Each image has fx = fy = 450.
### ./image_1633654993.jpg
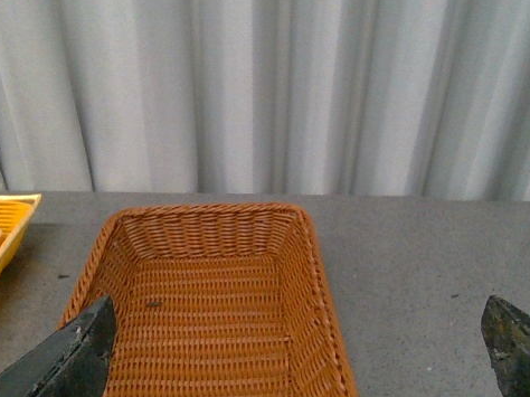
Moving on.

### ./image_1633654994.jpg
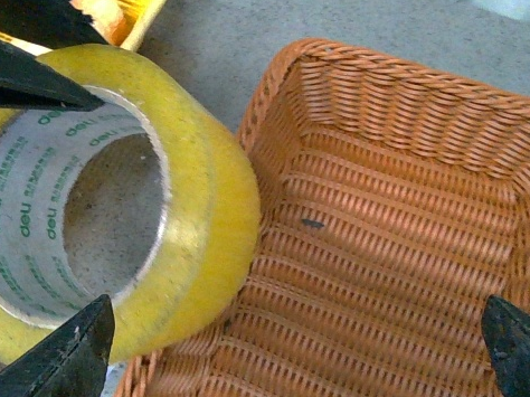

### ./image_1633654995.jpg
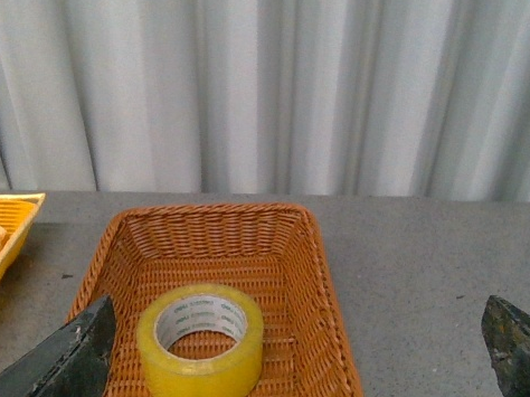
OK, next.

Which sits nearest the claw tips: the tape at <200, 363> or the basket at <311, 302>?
the tape
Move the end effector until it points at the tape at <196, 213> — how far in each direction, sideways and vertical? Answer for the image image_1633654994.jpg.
left 1.0 inches, up 0.1 inches
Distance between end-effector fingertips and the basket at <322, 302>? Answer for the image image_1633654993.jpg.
~12.4 inches
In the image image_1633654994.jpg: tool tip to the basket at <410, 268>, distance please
~8.9 inches
